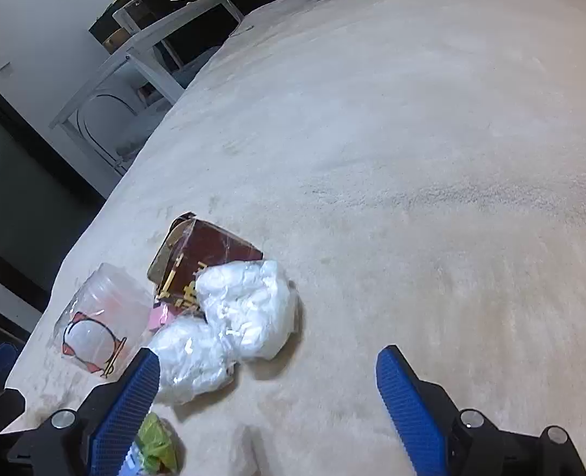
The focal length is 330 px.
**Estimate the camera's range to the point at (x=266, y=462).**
13.8 centimetres.

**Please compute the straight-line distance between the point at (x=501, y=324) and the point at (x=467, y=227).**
That's roughly 5.8 centimetres.

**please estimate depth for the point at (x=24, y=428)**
It's roughly 24.1 centimetres from the lens.

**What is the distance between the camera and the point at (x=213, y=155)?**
That's 37.4 centimetres.

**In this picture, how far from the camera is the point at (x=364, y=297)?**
17.1 centimetres, roughly.

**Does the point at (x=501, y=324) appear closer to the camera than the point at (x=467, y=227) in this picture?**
yes

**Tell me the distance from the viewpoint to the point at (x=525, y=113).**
Roughly 18.5 centimetres.

